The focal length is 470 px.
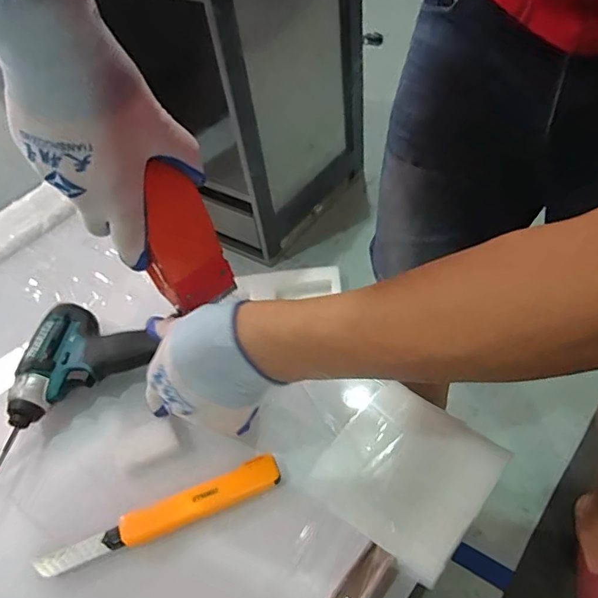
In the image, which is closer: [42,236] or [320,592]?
[320,592]

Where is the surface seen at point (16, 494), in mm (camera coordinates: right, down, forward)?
(-265, 186, 438)

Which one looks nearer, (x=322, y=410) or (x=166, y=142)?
(x=166, y=142)

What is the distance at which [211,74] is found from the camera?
1.433 metres

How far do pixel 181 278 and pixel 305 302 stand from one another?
157mm

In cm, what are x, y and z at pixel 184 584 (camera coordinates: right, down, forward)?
(-9.6, 24.2, 37.4)

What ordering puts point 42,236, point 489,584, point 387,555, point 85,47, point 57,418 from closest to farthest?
1. point 85,47
2. point 387,555
3. point 57,418
4. point 42,236
5. point 489,584

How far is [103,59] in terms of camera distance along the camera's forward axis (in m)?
0.327

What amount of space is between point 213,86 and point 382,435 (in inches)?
50.88

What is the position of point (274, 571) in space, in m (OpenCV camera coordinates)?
(-0.020, 0.227, 0.366)

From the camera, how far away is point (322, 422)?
441 mm

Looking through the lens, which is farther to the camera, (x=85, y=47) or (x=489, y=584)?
(x=489, y=584)

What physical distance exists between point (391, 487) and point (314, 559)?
0.090m

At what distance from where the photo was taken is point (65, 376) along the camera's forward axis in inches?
19.07

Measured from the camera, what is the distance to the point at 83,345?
1.664 feet

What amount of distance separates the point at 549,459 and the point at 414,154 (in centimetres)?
76.5

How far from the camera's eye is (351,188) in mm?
1657

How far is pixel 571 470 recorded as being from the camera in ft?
2.981

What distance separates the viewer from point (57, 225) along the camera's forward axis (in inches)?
28.16

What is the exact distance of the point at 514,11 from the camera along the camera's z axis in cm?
44.1

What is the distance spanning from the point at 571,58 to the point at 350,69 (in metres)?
1.122

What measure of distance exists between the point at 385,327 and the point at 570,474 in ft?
2.914

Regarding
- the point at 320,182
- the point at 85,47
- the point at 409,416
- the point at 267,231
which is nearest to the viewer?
the point at 85,47
